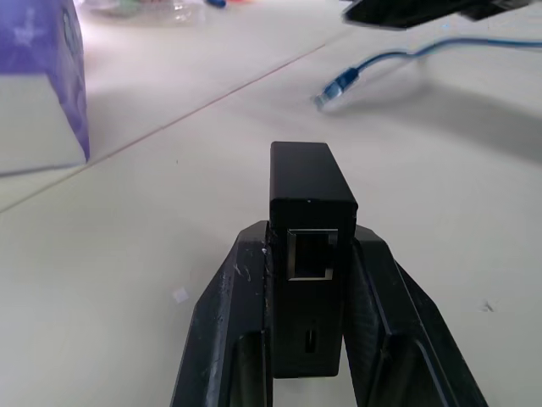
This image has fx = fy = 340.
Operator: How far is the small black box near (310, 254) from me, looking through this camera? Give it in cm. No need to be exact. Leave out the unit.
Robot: 8
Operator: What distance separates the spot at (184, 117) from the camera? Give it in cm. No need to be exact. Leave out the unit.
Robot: 22
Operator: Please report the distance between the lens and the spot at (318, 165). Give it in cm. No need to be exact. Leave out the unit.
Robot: 9
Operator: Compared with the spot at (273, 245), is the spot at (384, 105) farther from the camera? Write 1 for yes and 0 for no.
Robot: 1
